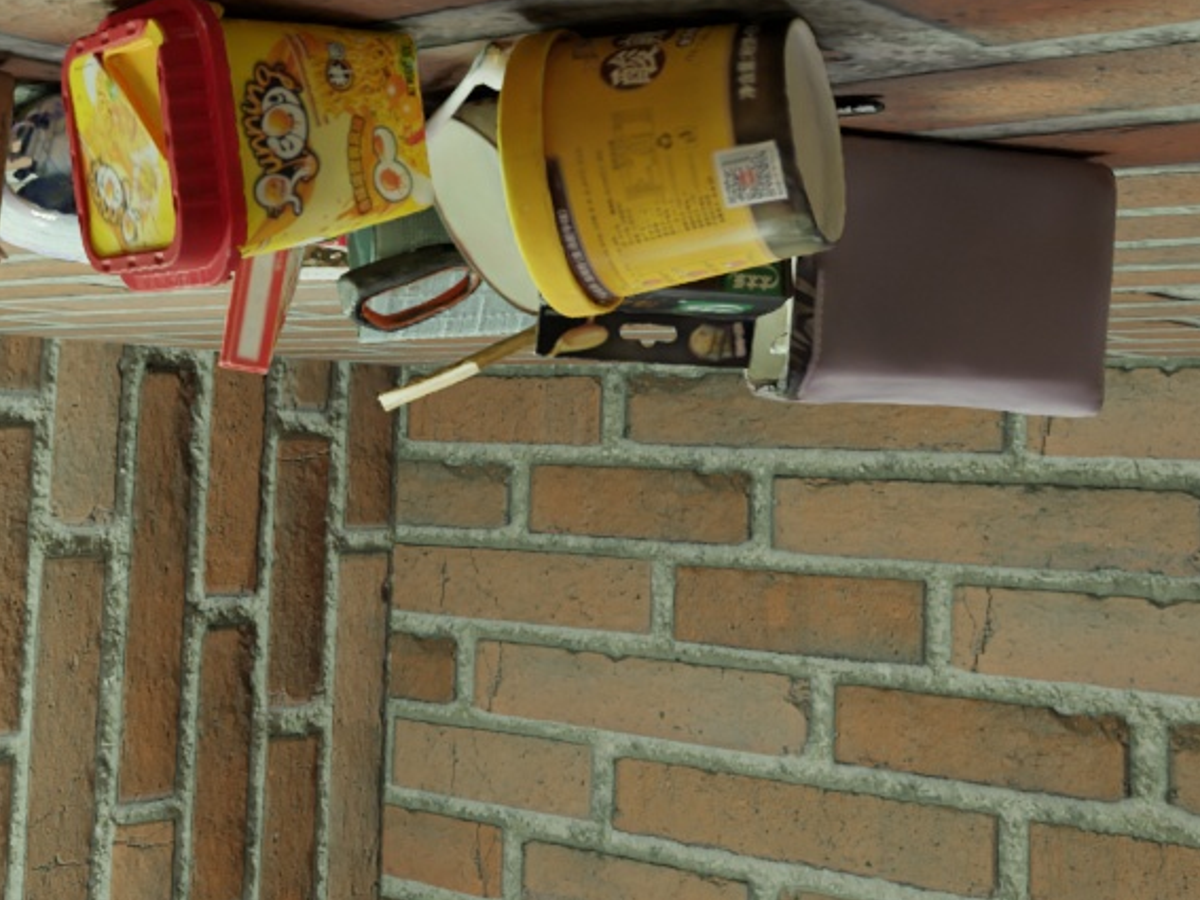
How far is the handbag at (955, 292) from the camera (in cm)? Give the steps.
Opposite edges: (754, 329), (1107, 329)
Physical span ≈ 19.5 cm
Span in pixels = 1107 − 754 = 353 px
Focal length ≈ 1940 px
Depth = focal length × physical span / span in pixels = 1940 × 19.5 / 353 = 107.2 cm
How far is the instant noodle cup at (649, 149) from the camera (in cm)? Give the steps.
Opposite edges: (501, 167), (844, 167)
Physical span ≈ 13.8 cm
Span in pixels = 844 − 501 = 343 px
Depth = focal length × physical span / span in pixels = 1940 × 13.8 / 343 = 78.1 cm
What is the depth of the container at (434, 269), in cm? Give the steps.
Opposite edges: (343, 313), (525, 313)
Physical span ≈ 10.4 cm
Span in pixels = 525 − 343 = 182 px
Depth = focal length × physical span / span in pixels = 1940 × 10.4 / 182 = 110.9 cm
